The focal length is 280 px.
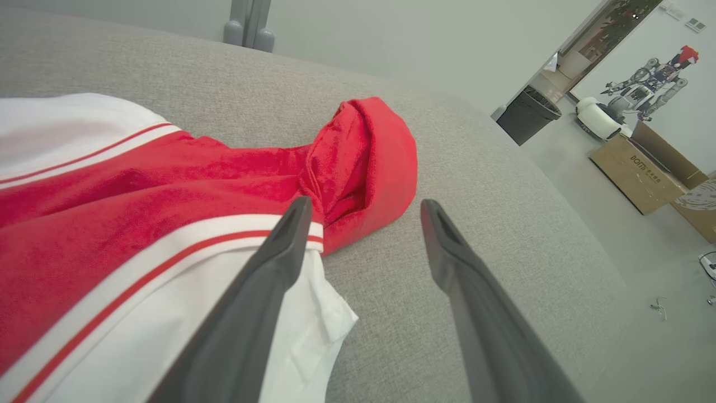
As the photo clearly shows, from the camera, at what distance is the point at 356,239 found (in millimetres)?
191

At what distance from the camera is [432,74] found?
2.970 feet

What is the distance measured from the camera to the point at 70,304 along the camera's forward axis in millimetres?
105

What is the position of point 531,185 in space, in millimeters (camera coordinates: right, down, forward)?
(280, -13, 436)

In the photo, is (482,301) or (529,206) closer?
(482,301)

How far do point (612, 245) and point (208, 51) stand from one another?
179.0 centimetres

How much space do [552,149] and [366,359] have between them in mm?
2162

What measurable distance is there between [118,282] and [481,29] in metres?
1.02

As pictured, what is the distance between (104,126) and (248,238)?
0.11m

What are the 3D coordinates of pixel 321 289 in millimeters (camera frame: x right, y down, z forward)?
(-21, 55, 156)

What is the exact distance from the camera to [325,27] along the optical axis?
0.68 metres

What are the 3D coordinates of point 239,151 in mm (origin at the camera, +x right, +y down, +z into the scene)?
(-80, -28, 184)

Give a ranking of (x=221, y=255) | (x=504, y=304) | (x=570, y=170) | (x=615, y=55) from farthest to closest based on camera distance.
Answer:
(x=615, y=55)
(x=570, y=170)
(x=221, y=255)
(x=504, y=304)

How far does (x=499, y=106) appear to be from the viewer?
113.4 cm

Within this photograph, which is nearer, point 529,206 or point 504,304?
point 504,304

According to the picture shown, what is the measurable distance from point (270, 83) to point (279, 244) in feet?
0.85

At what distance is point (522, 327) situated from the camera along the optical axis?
0.186 feet

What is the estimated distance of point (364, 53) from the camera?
773 mm

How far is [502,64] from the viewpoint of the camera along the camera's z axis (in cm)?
96.3

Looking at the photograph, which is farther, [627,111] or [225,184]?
[627,111]

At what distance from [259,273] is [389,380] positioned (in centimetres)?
14.0

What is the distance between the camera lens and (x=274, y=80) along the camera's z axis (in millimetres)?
297

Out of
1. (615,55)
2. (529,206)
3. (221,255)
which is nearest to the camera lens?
(221,255)
